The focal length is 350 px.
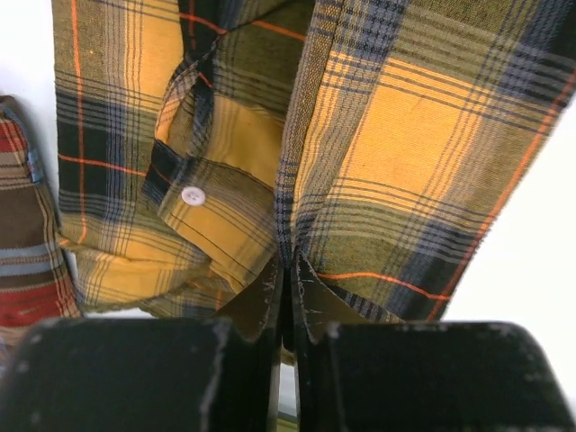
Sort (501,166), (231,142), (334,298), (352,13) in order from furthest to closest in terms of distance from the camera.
(231,142) → (501,166) → (352,13) → (334,298)

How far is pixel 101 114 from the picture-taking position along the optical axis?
8.05 inches

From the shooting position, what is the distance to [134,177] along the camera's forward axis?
8.78 inches

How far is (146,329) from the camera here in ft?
0.118

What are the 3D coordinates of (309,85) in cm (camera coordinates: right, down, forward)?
(0.8, -4.9, 13.4)

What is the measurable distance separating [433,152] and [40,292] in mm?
262

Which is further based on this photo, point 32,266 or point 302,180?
point 32,266

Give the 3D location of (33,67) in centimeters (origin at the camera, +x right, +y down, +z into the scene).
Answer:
(-14.5, -8.5, 20.3)

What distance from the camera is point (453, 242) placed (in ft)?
0.560

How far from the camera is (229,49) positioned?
0.170 m

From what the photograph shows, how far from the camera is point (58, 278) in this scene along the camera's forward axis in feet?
0.822

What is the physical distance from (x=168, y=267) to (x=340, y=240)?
13.1cm

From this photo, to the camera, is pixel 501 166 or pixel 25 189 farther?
pixel 25 189

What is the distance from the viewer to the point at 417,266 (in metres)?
0.176

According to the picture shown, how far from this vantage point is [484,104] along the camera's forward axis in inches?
5.78

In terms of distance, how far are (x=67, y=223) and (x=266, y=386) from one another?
0.754 ft

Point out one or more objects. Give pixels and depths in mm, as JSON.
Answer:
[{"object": "white button", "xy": [191, 194], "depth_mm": 199}]
